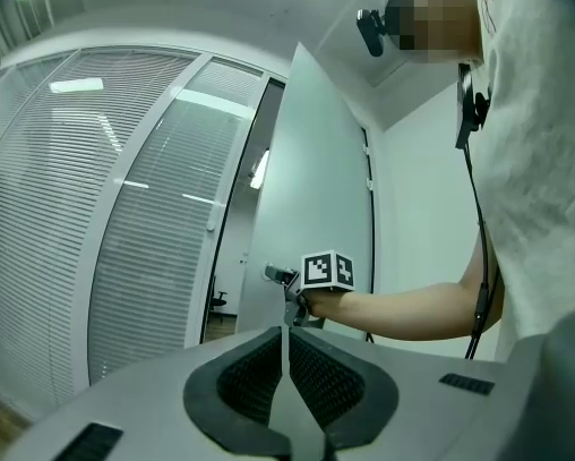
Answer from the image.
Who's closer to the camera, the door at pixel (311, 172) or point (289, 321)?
Point (289, 321).
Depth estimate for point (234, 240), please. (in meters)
3.828 meters.
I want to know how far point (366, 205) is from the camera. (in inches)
40.1 inches.
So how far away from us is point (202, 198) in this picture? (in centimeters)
60.7 centimeters.
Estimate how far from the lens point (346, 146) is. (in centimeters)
109.8 centimeters.
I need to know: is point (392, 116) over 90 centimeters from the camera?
Yes.
